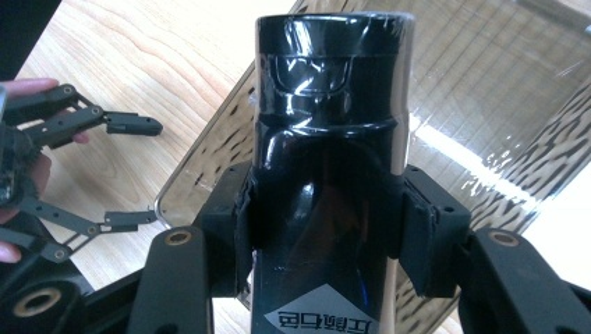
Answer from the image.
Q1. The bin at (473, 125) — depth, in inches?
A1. Estimated at 8.0 in.

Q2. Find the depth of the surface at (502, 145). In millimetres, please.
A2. Depth: 199 mm.

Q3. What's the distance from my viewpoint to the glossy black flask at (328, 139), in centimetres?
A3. It's about 6.7 cm away.

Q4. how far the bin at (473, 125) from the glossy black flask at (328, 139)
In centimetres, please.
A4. About 17.9 cm apart.

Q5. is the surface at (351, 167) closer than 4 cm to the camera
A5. no

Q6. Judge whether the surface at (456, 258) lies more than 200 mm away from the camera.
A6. no

